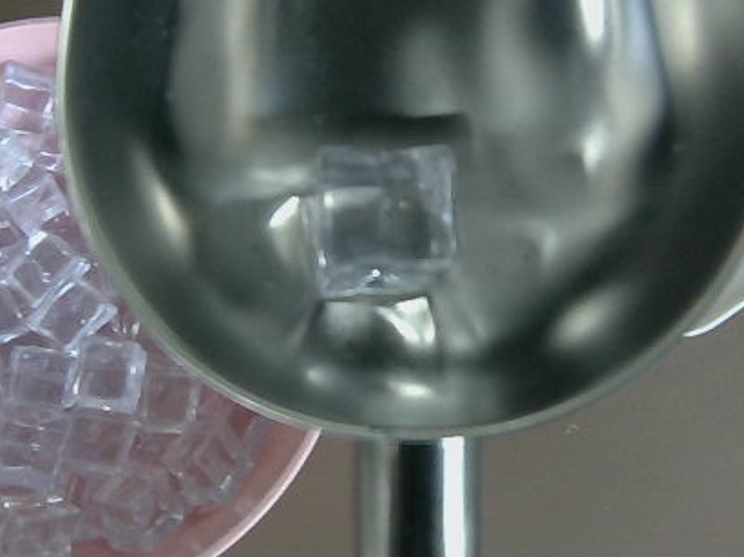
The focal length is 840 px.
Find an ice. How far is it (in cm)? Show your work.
Location: (379, 217)
Edges: (308, 222), (453, 220)
Apparent size = sqrt((453 - 308)**2 + (222 - 220)**2) = 145 px
Actual size ~ 2.3 cm
Distance from the camera = focal length * actual size / apparent size = 840 * 2.3 / 145 = 13.3 cm
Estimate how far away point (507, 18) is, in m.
0.14
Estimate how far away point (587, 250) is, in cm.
13.6
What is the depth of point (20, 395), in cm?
29.6
